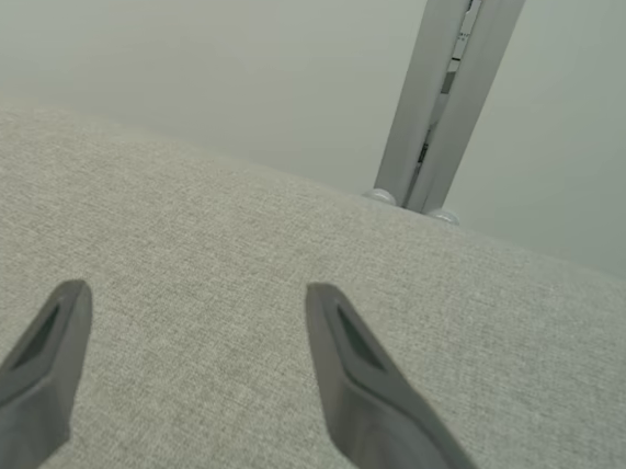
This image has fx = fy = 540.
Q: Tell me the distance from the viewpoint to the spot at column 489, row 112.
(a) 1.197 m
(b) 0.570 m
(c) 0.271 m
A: (b) 0.570 m
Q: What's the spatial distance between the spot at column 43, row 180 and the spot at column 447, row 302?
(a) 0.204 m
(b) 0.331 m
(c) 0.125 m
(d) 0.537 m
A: (a) 0.204 m
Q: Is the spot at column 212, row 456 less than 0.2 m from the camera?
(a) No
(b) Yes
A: (b) Yes
